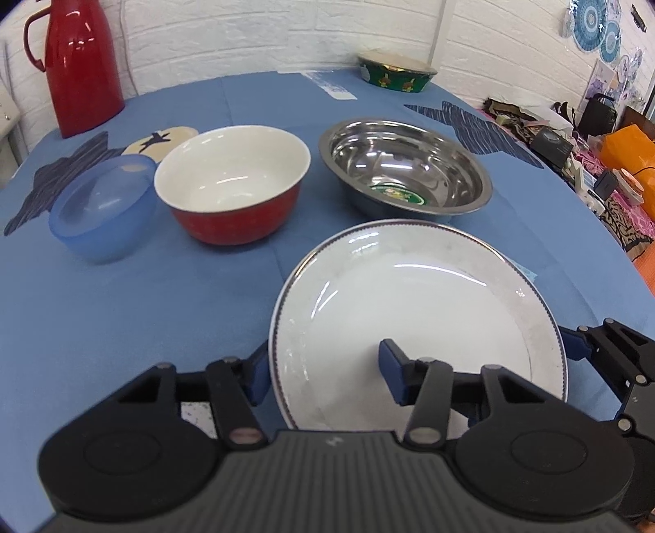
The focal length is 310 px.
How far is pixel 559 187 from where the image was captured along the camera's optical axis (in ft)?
1.146

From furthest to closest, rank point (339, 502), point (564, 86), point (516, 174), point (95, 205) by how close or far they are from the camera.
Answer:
point (564, 86), point (516, 174), point (95, 205), point (339, 502)

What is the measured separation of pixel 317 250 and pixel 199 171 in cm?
12.5

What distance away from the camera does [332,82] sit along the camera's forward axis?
0.481 metres

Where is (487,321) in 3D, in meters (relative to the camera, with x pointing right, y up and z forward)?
(0.093, -0.031, 0.174)

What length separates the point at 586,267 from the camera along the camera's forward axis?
0.249 metres

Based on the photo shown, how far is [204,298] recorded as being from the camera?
7.14 inches

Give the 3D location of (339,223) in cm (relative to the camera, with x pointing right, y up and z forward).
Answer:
(0.1, 3.8, 23.6)

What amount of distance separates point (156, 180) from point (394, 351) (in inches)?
6.88

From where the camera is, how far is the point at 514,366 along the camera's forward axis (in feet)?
0.510

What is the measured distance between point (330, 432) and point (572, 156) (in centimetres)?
95.1

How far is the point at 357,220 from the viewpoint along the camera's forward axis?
23.9 centimetres

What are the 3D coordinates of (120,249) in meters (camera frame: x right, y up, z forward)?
(-0.163, 0.017, 0.186)

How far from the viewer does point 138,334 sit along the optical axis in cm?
15.9

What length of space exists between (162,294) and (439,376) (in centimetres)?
17.4

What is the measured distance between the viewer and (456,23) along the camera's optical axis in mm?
514

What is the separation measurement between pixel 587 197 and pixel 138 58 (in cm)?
96.3

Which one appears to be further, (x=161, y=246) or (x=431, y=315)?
(x=161, y=246)

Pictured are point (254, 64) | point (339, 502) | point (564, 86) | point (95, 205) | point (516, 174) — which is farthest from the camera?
point (564, 86)

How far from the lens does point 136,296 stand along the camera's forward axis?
0.175 metres

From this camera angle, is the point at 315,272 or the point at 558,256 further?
the point at 558,256

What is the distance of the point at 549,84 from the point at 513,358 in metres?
1.113

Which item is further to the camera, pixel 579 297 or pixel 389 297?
pixel 579 297
